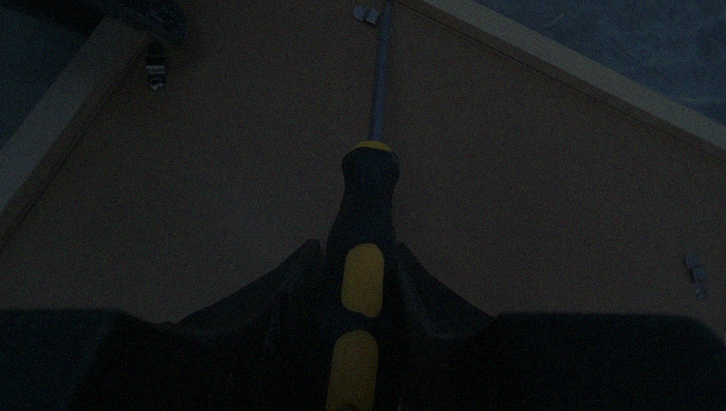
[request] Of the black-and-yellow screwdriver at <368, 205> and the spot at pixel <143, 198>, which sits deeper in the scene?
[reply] spot at pixel <143, 198>
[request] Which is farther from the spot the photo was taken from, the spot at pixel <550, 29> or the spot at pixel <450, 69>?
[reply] spot at pixel <550, 29>
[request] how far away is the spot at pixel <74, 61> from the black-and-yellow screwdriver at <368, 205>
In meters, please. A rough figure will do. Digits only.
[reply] 0.14
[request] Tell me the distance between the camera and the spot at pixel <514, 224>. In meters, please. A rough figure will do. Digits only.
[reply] 0.17
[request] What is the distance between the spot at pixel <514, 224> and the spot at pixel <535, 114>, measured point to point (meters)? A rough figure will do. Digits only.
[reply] 0.06
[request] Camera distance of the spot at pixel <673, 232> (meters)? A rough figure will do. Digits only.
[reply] 0.19
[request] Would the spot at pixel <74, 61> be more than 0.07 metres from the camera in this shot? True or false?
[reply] true
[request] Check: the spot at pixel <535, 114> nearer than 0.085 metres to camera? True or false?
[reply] false
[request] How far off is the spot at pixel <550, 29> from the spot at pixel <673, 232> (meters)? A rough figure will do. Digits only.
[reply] 0.13
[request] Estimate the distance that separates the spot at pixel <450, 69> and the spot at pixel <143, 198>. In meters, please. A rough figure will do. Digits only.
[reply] 0.15
